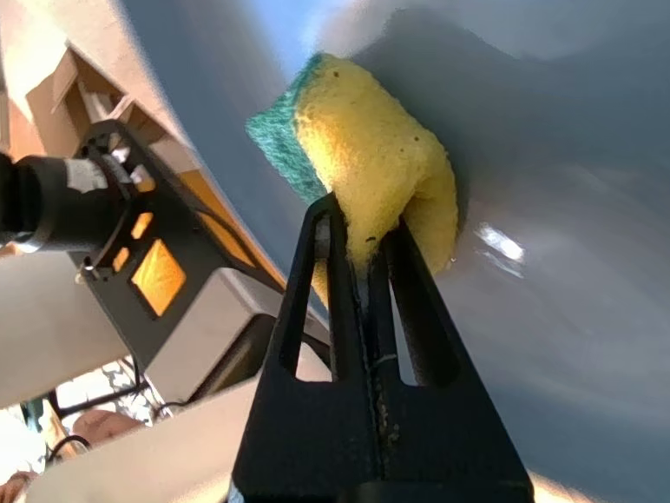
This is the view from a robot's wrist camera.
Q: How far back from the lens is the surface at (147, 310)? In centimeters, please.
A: It's 50.6 cm away.
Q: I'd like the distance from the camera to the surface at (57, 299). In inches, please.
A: Estimated at 65.0 in.
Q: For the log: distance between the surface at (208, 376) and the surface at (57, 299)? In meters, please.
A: I get 1.396 m.
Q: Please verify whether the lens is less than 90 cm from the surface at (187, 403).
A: yes
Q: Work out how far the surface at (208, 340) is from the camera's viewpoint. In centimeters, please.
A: Depth: 45.8 cm.
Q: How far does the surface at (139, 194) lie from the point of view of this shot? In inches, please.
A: I'd say 19.8 in.
